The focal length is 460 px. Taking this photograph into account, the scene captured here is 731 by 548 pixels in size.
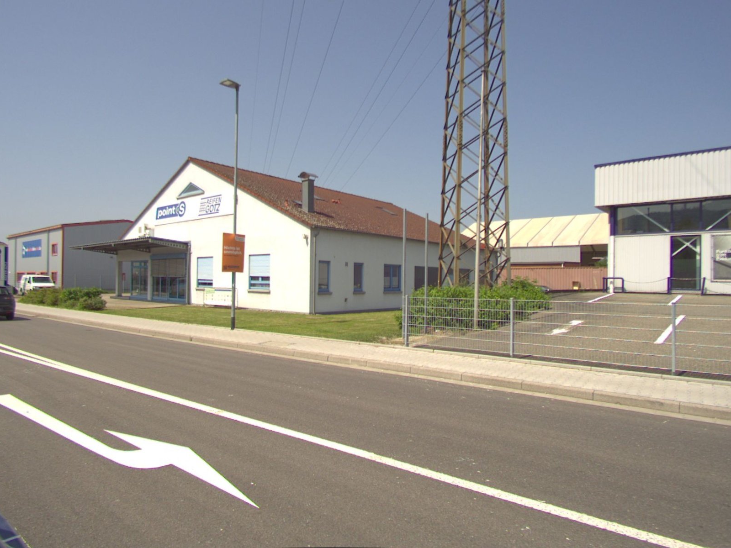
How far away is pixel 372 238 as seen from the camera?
24193 millimetres

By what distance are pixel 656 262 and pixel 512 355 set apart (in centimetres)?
1792

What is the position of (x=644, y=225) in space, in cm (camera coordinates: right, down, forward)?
(1545, -264, 2641)

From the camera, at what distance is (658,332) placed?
12288mm

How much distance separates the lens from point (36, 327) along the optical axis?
618 inches

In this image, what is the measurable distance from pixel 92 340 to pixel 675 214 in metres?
28.9

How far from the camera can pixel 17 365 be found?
26.9 feet

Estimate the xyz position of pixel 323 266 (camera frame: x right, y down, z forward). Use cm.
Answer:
(-207, -35, 2197)

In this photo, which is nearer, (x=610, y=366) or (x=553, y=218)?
(x=610, y=366)

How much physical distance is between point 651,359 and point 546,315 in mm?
7270

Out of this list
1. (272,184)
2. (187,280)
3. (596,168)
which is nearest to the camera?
(596,168)

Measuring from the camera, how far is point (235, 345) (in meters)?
11.3

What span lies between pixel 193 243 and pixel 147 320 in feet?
31.8

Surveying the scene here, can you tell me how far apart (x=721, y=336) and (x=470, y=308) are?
5702 millimetres

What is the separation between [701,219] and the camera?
2239 cm

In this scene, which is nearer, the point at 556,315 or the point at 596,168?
the point at 556,315

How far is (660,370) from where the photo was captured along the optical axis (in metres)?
8.06

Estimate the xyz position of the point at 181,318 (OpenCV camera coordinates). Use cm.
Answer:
(-728, 172, 1750)

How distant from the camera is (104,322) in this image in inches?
675

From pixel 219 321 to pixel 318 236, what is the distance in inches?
255

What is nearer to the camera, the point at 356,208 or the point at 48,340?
the point at 48,340

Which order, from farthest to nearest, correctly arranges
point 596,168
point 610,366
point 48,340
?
point 596,168, point 48,340, point 610,366

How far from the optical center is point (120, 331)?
48.9ft
